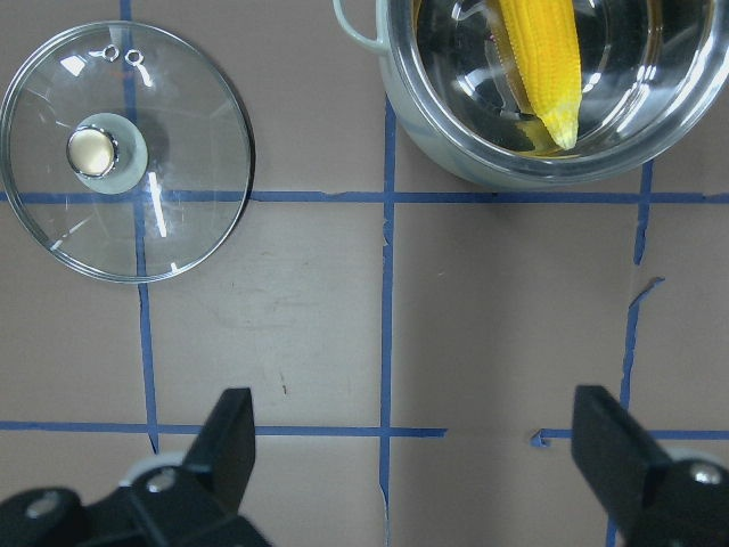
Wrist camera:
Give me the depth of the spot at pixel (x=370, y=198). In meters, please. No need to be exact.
Somewhere near 0.50 m.
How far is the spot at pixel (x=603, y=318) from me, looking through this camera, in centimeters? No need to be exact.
Roughly 51 cm from the viewpoint.
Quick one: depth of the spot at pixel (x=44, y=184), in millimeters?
504 mm or so.
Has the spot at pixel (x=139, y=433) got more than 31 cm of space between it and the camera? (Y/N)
Y
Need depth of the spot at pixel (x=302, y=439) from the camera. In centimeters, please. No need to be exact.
The camera is 54 cm from the spot at pixel (x=302, y=439).
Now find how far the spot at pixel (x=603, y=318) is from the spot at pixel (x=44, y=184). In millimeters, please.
~549 mm
